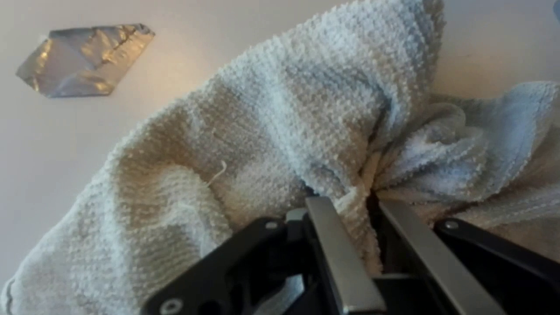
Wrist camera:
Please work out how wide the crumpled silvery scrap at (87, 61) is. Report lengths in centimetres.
Somewhere near 3.8 cm.
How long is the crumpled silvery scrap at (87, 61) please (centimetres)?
close to 6.4 cm
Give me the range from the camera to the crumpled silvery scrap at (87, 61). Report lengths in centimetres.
Looks like 17.6 cm.
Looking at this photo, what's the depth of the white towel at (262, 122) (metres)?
Roughly 0.141 m from the viewpoint.
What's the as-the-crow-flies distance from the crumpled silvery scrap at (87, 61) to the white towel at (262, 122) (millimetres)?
They're about 110 mm apart.
